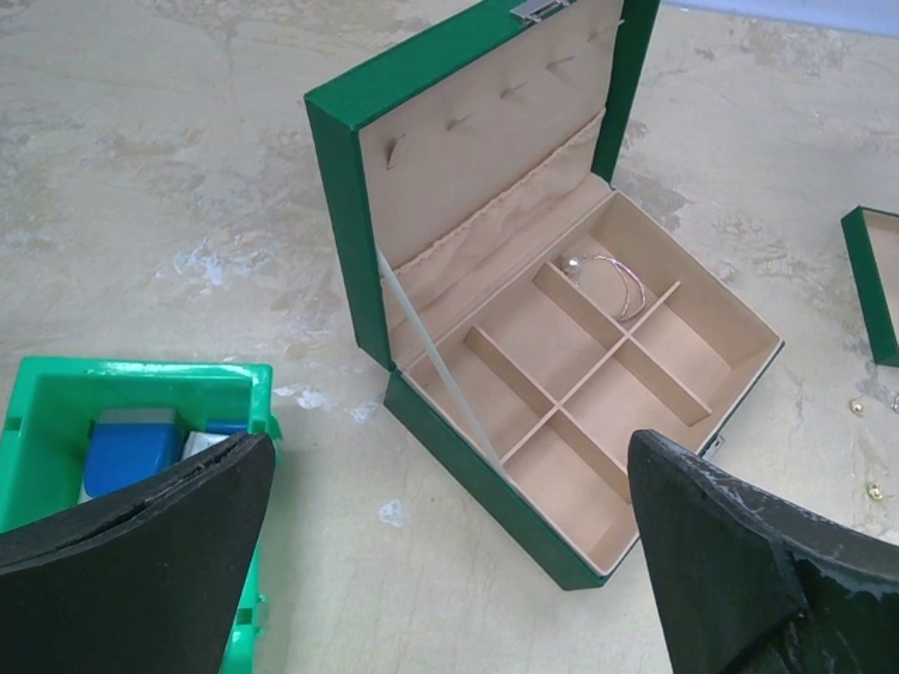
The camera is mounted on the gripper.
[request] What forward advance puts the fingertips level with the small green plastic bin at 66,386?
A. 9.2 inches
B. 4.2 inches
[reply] B
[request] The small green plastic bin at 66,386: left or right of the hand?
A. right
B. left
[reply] B
